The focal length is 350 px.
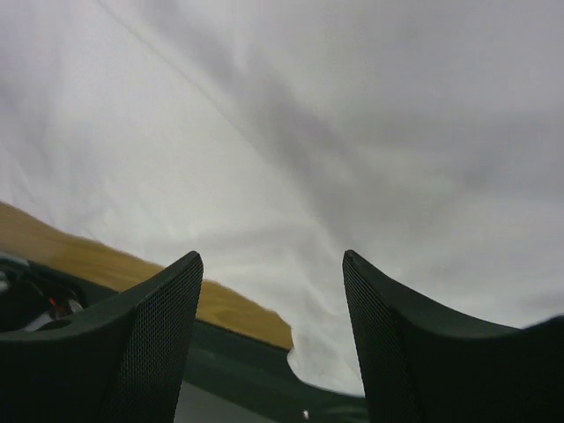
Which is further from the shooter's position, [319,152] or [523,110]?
[319,152]

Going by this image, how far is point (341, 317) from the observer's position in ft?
0.874

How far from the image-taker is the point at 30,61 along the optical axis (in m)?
0.288

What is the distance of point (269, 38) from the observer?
19.1cm

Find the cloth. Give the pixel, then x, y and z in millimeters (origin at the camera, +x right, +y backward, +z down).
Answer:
(307, 132), at (14, -208, -48)

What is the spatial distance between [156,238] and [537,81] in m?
0.300

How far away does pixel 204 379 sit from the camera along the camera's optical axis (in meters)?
0.413

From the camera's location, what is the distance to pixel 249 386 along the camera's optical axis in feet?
1.231

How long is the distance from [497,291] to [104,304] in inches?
8.13

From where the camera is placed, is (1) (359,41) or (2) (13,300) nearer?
(1) (359,41)

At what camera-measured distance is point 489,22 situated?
0.482 ft

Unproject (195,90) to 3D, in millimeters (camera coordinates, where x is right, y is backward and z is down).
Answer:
(-59, -229, -82)

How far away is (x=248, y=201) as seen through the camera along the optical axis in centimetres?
25.3

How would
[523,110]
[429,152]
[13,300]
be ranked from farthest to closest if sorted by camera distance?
[13,300]
[429,152]
[523,110]

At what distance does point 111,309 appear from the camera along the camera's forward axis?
3.40 inches

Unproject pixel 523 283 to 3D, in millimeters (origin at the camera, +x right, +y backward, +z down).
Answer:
(134, -193, 39)

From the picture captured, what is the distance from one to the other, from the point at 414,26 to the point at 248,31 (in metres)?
0.090

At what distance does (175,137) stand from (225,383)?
0.290 metres
